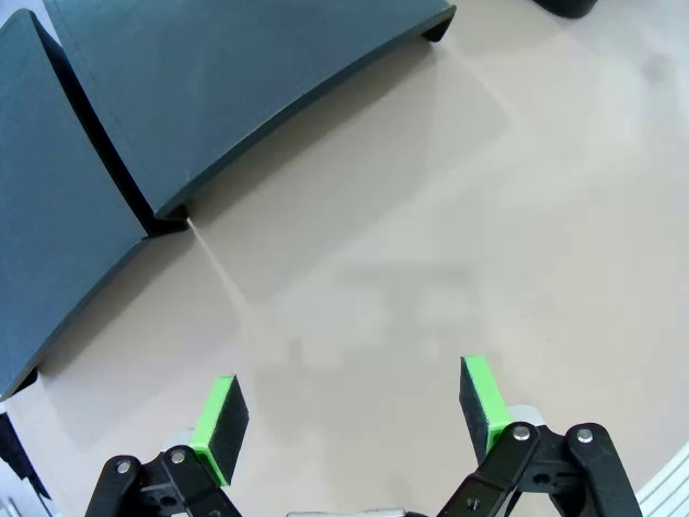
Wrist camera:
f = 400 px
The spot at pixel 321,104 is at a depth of 26.6 centimeters.
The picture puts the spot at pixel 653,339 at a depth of 21.1 centimeters.
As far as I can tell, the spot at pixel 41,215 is 20.7 centimeters from the camera.
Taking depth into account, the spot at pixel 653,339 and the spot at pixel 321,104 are 28.6 centimeters apart.
